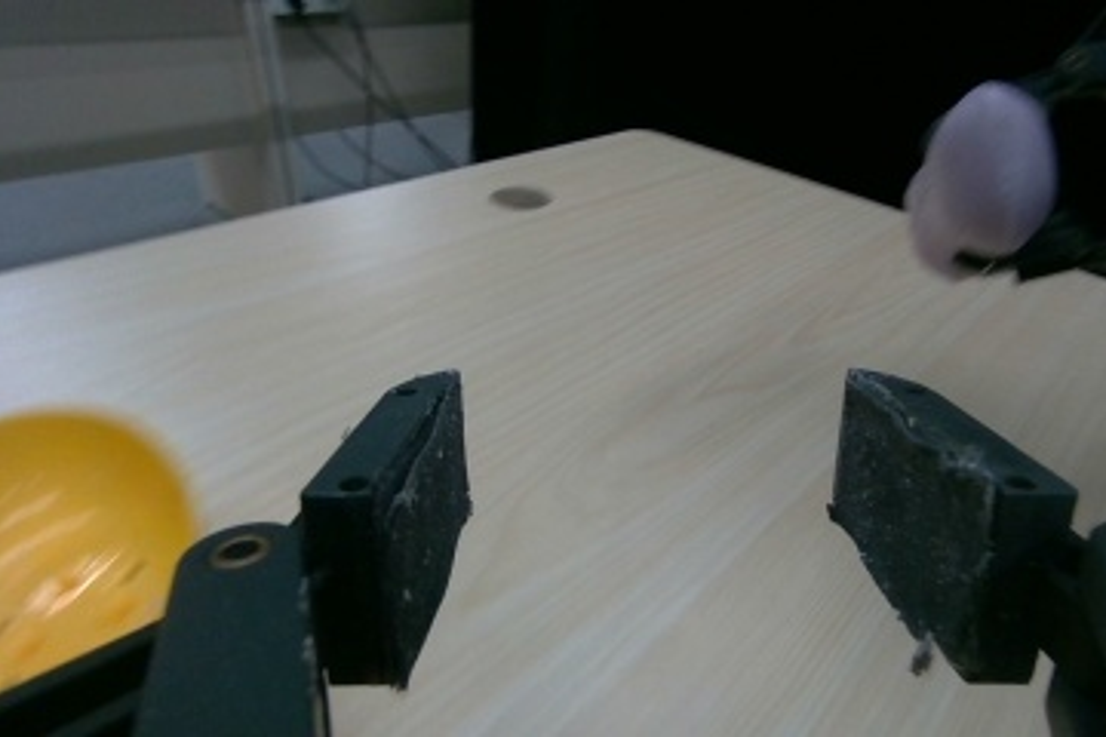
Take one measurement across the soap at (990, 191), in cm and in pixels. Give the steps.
True size ≈ 4.4 cm
Edge pixels: (931, 132), (1033, 234)
Apparent size = √((1033 - 931)² + (234 - 132)²) = 144 px
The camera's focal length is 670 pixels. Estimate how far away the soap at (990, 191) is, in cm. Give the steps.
Distance = focal length · true size / apparent size = 670 · 4.4 / 144 = 20.5 cm
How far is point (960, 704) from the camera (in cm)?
21.5
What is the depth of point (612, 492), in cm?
28.1
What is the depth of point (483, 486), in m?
0.28
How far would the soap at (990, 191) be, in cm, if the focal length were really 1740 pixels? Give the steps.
Distance = focal length · true size / apparent size = 1740 · 4.4 / 144 = 53.2 cm
